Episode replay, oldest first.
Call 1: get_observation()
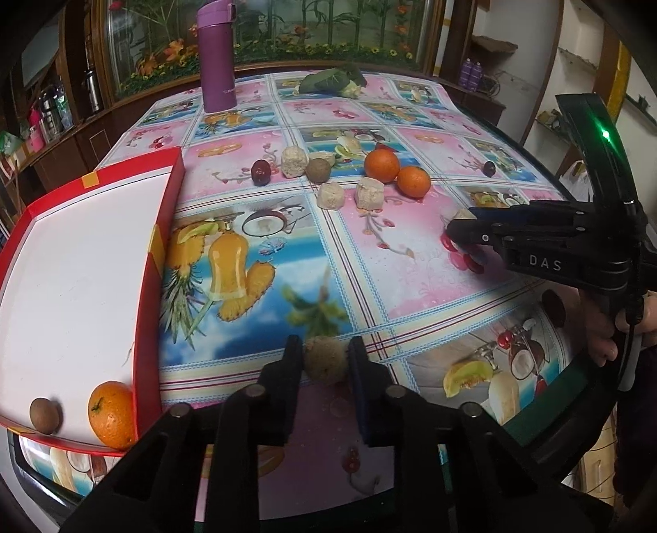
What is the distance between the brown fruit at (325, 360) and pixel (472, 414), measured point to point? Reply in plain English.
roughly 7.0 centimeters
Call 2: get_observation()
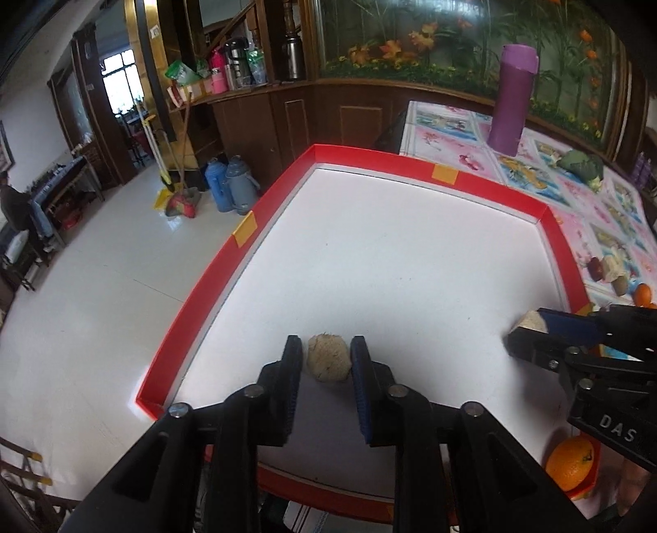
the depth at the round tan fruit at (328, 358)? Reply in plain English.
Somewhere near 11.5 centimeters.
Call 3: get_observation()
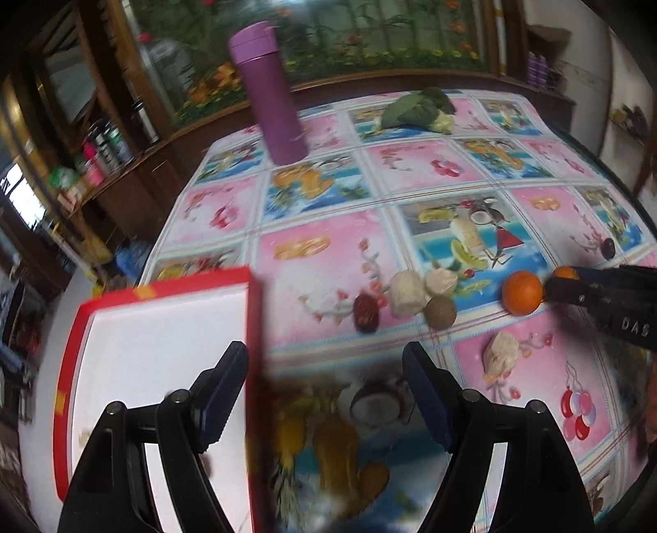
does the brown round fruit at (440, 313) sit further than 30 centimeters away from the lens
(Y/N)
N
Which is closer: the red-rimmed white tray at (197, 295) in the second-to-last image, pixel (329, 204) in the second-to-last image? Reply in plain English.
Pretty sure it's the red-rimmed white tray at (197, 295) in the second-to-last image.
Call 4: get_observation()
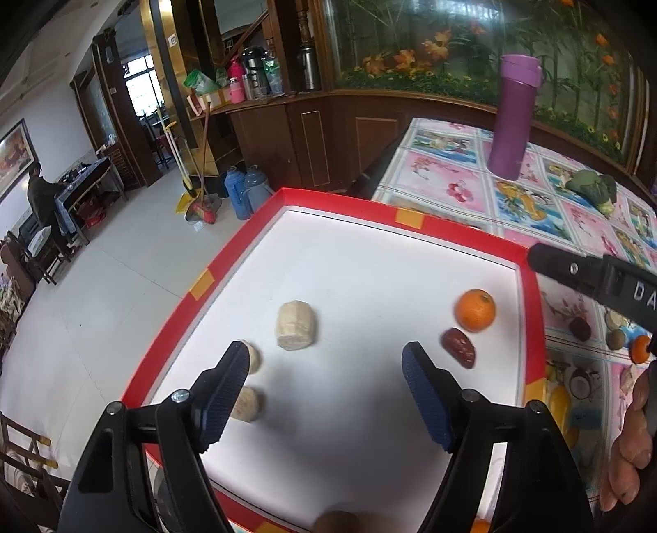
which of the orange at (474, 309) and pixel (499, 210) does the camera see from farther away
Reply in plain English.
That's pixel (499, 210).
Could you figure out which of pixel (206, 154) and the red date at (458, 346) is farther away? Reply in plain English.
The more distant is pixel (206, 154).
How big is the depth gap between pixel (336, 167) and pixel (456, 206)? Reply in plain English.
by 118.9 centimeters
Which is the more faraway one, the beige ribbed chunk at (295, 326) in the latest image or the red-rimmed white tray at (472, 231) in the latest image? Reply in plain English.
The red-rimmed white tray is further.
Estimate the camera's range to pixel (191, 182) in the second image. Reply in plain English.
The depth is 176.1 centimeters.
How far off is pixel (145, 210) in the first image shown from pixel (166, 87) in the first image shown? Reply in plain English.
Around 124.2 centimeters, point to point.
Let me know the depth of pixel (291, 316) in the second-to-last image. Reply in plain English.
Roughly 19.7 centimeters.
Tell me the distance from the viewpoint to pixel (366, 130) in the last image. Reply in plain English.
That's 120.1 centimeters.
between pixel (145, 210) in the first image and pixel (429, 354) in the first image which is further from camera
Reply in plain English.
The farther one is pixel (145, 210) in the first image.
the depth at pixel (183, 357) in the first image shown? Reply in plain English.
12.1 centimeters.
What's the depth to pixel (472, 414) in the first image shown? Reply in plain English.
Pixel (472, 414) in the first image shown sits about 6.3 centimeters away.
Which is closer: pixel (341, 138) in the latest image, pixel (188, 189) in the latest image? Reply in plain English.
Pixel (341, 138) in the latest image is in front.
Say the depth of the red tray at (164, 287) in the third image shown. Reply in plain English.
Its depth is about 20.6 centimeters.
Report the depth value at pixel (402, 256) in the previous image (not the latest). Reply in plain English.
That's 20.8 centimeters.
